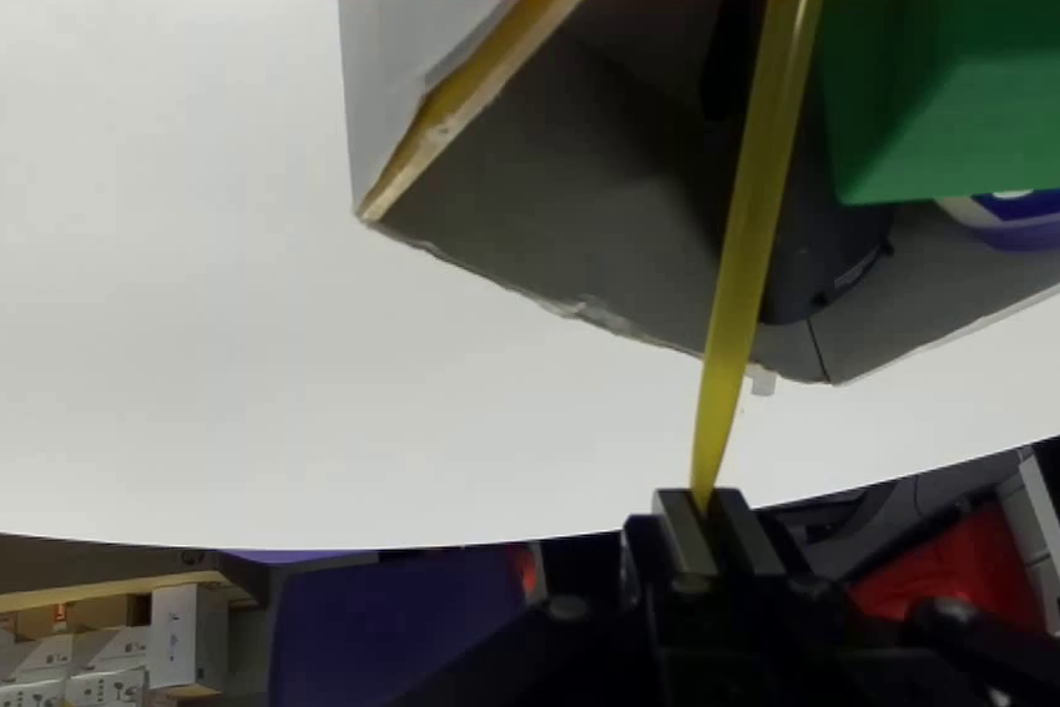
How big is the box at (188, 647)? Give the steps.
Real size ≈ 24.0 cm
Edges: (187, 696), (190, 584)
Size in the image = sqrt((190 - 187)^2 + (696 - 584)^2) = 112 px
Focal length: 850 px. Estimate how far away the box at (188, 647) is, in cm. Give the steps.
Depth = focal length * real size / size in the image = 850 * 24.0 / 112 = 182.1 cm
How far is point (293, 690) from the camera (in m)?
1.304
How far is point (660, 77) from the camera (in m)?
0.268
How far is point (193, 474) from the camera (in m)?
0.512
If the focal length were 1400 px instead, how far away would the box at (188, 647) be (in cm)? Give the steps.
Depth = focal length * real size / size in the image = 1400 * 24.0 / 112 = 300.0 cm
